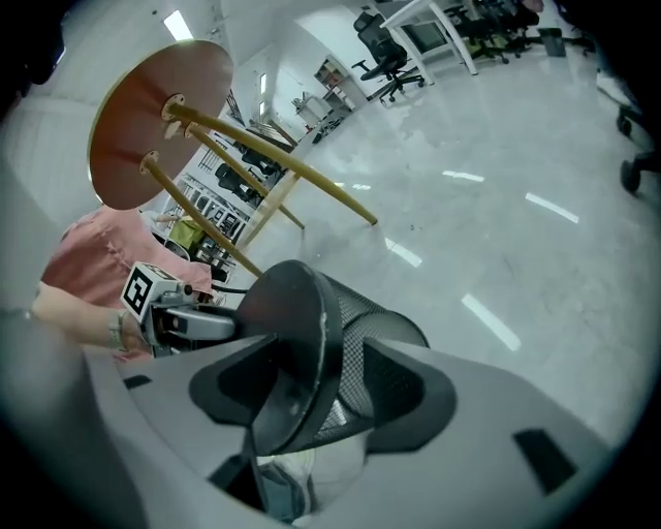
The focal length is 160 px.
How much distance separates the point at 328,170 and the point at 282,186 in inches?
38.76

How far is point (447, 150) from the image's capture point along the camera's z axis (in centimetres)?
39.7

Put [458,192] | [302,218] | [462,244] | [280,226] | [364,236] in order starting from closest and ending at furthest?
[462,244] → [458,192] → [364,236] → [302,218] → [280,226]

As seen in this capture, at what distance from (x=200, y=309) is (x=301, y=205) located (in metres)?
1.095

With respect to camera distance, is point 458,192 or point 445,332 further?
point 458,192

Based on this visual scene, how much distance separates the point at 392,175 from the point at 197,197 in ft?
12.214

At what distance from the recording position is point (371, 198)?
0.576 m

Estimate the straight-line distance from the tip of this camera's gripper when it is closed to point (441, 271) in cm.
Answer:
31.0

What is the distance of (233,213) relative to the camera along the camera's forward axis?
302.3 cm

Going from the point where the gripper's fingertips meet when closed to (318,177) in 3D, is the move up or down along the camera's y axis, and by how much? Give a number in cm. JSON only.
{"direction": "up", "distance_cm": 28.5}

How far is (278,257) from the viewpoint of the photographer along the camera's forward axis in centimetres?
95.3

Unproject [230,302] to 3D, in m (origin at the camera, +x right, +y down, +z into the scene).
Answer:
(-0.819, 0.344, 1.253)

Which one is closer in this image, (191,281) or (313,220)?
(191,281)

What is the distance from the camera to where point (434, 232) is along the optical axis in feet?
1.080

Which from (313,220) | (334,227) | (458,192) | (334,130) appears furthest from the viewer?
(334,130)

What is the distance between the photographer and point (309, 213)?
0.953 m

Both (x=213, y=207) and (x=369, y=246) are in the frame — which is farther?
(x=213, y=207)

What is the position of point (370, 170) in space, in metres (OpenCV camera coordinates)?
(0.238, -0.466, 0.699)

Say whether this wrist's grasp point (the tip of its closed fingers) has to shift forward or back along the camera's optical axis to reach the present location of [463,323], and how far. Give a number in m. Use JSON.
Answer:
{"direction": "forward", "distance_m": 0.102}

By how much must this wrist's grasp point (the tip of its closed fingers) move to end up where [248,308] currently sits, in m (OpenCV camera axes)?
(-0.065, -0.009, 0.034)

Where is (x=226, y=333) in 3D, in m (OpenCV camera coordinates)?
(-0.116, 0.084, 0.162)

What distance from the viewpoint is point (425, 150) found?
48.3cm

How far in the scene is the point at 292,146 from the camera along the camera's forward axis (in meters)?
4.416

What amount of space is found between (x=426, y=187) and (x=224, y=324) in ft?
1.934

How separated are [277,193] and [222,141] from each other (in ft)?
15.346

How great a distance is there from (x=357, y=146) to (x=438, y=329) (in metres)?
1.357

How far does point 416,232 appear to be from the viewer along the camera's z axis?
36.6 cm
